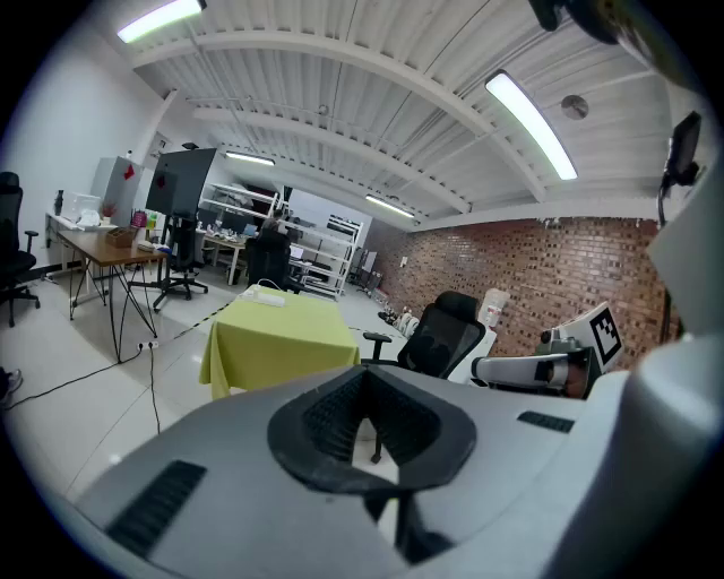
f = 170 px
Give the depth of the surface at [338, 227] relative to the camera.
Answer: It's roughly 530 centimeters from the lens.
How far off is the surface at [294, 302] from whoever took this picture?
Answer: Close to 101 centimeters.
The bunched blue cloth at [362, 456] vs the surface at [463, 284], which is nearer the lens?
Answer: I can't see the bunched blue cloth here.
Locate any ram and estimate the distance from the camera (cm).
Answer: The camera can't see the ram from here.
